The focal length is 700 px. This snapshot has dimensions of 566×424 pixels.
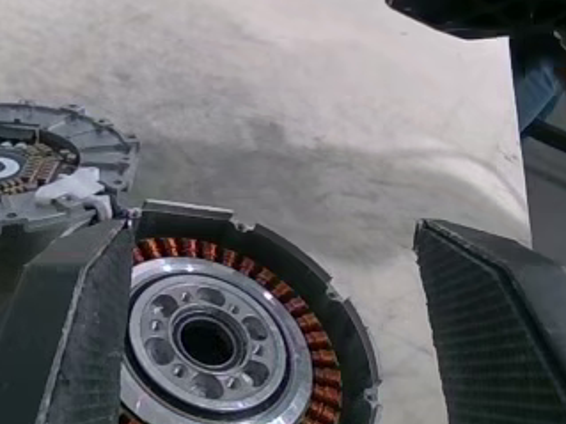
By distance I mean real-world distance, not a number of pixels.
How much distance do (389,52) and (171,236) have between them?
0.260 metres

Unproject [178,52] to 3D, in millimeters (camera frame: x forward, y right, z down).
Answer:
(317, -48, -74)

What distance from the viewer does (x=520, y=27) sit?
0.213 m

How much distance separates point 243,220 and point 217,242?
2.14 inches

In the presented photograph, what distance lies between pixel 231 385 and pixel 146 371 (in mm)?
20

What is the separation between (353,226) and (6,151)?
13.0 centimetres

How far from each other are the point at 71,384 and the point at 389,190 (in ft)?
0.789

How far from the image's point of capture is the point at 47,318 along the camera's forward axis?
0.070m

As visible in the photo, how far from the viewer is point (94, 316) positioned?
3.08 inches

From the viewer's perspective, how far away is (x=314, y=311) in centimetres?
18.6

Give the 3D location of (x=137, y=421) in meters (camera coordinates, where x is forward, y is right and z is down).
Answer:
(0.143, -0.030, 0.043)

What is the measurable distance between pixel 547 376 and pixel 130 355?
104 mm

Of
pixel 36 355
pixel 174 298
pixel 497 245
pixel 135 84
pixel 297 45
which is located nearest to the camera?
pixel 36 355

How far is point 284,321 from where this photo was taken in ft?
0.578

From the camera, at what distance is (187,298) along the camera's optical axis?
6.72 inches

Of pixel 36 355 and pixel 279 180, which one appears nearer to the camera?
pixel 36 355

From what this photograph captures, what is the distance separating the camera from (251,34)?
0.360 meters

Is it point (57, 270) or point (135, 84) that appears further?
point (135, 84)

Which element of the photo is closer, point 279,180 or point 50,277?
point 50,277

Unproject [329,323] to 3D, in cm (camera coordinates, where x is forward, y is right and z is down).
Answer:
(18.4, 1.2, 2.9)

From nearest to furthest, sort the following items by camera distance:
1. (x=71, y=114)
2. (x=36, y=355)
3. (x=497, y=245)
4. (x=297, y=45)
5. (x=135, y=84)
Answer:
(x=36, y=355) → (x=497, y=245) → (x=71, y=114) → (x=135, y=84) → (x=297, y=45)

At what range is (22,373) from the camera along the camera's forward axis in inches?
2.52

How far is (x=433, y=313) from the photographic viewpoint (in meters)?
0.115
